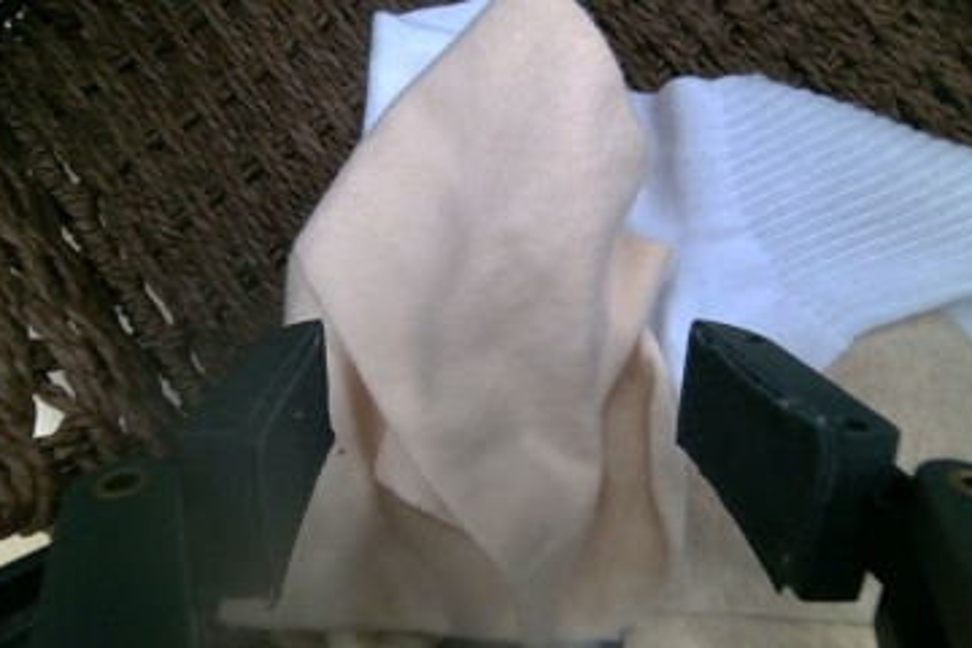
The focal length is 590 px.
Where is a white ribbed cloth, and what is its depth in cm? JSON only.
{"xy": [841, 222], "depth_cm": 13.3}
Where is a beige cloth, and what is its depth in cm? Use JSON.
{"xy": [503, 506], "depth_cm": 11.6}
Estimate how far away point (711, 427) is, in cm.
8.8
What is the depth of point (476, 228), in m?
0.120
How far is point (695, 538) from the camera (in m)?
0.135
